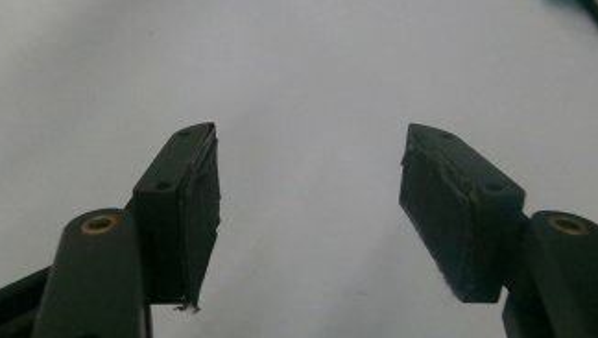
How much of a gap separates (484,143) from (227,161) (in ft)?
0.442

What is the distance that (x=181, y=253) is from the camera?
78mm

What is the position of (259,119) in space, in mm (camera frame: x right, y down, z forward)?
(-20, -25, 201)

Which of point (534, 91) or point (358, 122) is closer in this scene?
point (358, 122)

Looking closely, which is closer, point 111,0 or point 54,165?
point 54,165

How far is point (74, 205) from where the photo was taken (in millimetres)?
176

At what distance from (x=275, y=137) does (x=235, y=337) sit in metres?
0.093

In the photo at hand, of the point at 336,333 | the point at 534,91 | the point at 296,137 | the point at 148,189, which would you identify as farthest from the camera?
the point at 534,91

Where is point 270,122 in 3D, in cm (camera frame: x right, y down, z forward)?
(-1.4, -2.3, 20.1)

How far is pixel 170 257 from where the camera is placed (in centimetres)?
7.9

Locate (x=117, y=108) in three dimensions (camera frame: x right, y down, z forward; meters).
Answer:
(-0.089, -0.030, 0.192)

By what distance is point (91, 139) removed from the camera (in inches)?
7.33

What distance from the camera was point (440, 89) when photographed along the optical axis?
221 millimetres

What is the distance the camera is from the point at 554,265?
65 millimetres

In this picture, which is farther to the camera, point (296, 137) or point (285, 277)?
point (296, 137)

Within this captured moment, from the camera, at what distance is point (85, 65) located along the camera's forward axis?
19.7 centimetres

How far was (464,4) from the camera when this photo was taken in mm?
241

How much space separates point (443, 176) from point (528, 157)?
0.155 m

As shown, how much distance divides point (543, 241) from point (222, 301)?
0.136m

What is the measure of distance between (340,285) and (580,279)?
0.128 metres

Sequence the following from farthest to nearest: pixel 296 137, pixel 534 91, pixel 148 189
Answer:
pixel 534 91 → pixel 296 137 → pixel 148 189

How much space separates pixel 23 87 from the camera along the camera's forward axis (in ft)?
0.620

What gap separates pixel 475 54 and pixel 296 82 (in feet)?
0.350
